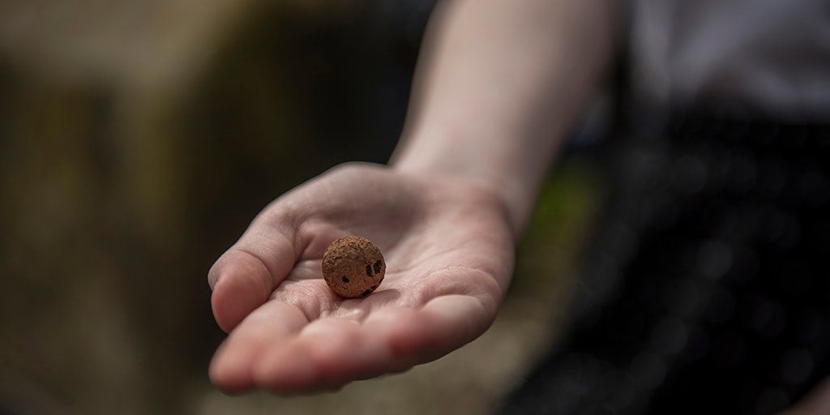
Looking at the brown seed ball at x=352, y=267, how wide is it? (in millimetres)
My estimate is 20 millimeters.
